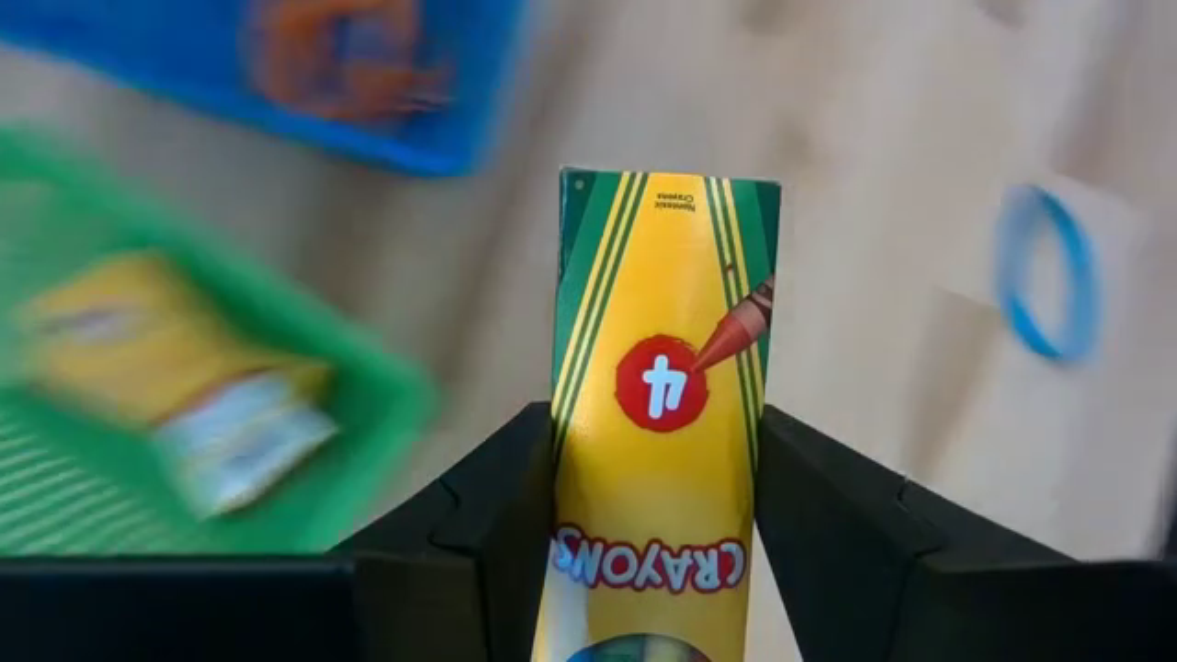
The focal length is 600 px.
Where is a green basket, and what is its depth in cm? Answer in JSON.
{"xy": [92, 502], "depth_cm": 21.3}
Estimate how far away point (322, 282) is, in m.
0.230
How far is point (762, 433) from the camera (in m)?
0.094
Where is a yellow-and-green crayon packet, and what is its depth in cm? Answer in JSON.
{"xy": [668, 236], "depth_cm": 8.7}
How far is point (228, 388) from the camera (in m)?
0.188
